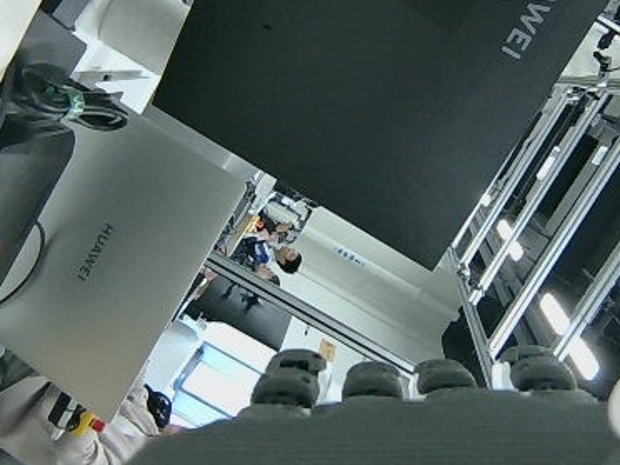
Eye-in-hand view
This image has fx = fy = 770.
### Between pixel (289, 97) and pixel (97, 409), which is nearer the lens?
Pixel (289, 97)

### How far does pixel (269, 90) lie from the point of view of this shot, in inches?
28.1 inches

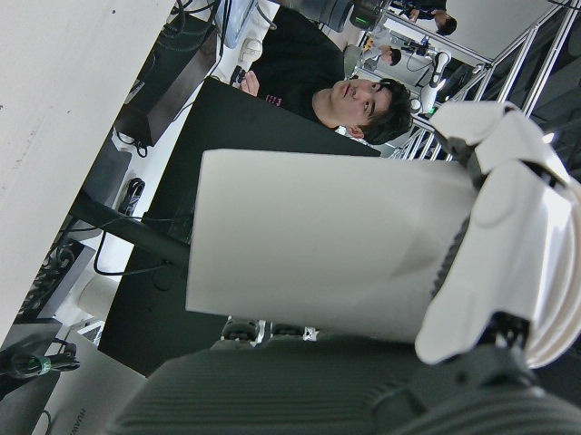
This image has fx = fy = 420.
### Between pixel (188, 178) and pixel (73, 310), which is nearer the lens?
Pixel (188, 178)

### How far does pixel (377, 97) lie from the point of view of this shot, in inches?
48.7 inches

